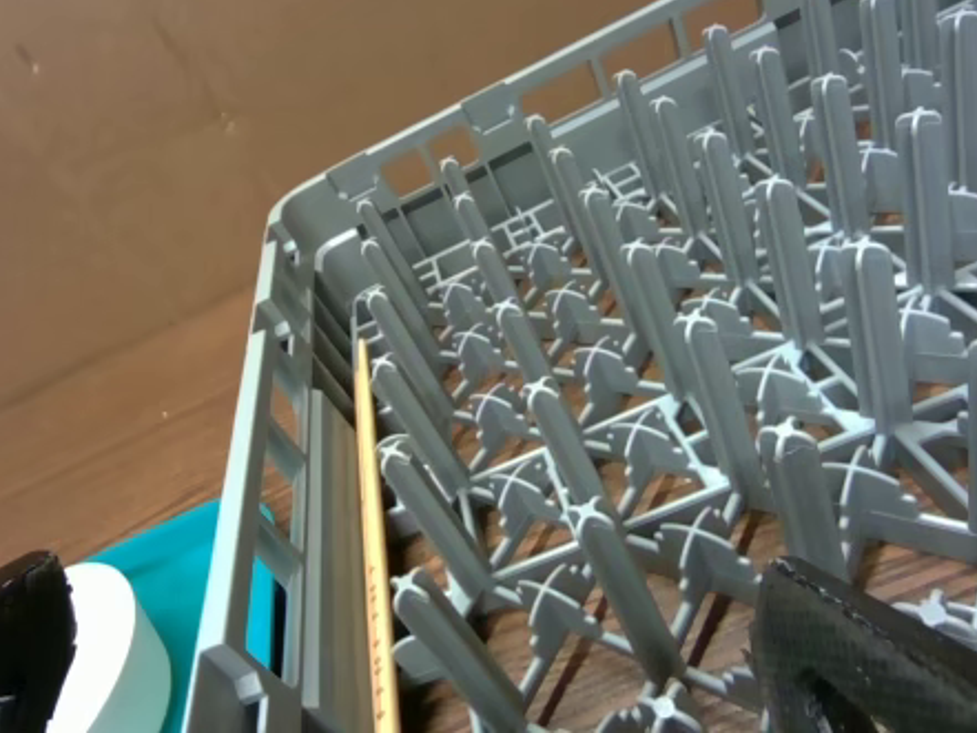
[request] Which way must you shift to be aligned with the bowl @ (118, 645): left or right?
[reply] left
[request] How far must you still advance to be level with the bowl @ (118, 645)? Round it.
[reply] Around 14 cm to go.
